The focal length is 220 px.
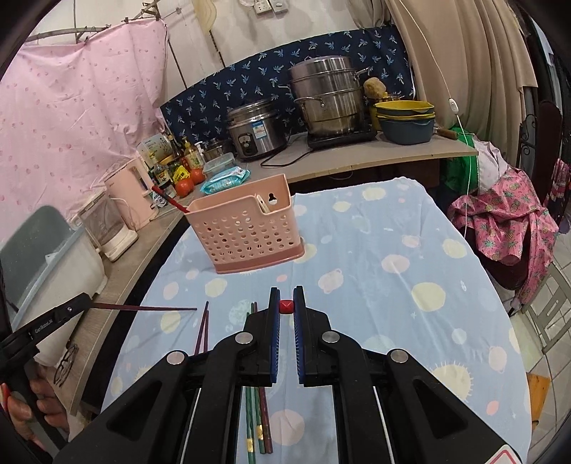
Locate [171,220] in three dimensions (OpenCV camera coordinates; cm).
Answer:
(-37.4, -6.4, 65.0)

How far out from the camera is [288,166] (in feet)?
2.513

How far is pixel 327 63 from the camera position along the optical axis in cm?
58.9

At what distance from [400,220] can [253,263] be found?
0.306 metres

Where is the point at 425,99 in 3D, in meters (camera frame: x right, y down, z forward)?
(0.686, -0.697, 0.769)

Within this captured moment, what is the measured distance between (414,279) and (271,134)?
0.845 metres

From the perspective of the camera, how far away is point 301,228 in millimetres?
479

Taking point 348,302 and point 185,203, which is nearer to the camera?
point 348,302

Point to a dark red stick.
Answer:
(143, 308)

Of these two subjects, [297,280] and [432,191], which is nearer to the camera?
[297,280]

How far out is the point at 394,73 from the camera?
750 millimetres

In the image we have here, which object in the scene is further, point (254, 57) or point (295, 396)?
point (254, 57)

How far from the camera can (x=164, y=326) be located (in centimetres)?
35.8

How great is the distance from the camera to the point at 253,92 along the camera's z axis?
0.984m

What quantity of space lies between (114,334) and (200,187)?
726mm

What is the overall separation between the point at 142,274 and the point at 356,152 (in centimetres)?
76.6

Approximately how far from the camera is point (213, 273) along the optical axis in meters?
0.439

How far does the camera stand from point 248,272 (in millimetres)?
419
